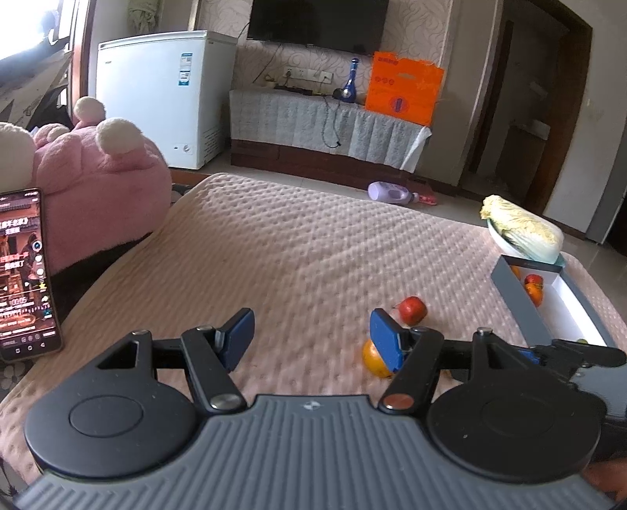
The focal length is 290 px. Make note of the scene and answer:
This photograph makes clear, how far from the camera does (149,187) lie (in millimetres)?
307

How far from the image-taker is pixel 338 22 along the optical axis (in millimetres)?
1558

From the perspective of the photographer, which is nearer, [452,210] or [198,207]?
[198,207]

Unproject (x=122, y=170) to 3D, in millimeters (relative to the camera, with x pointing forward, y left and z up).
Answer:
(277, 219, 87)

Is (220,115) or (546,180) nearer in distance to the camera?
(220,115)

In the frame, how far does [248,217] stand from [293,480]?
0.417 meters

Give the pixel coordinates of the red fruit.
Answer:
(410, 309)

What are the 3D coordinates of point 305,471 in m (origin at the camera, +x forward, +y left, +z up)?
(0.040, 0.001, -0.039)

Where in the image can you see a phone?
(24, 275)

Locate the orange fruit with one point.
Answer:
(374, 355)

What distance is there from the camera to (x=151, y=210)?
0.315 meters

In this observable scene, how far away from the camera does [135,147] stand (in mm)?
279

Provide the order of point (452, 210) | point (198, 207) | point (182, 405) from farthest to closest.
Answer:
point (452, 210)
point (198, 207)
point (182, 405)

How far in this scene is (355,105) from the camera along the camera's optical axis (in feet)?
5.563

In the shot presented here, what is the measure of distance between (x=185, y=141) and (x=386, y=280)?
1614 millimetres

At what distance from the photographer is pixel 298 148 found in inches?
68.85

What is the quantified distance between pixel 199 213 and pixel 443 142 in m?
2.064

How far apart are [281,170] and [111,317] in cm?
169.9

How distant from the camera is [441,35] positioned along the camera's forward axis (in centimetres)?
155.8

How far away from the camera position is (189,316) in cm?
26.0
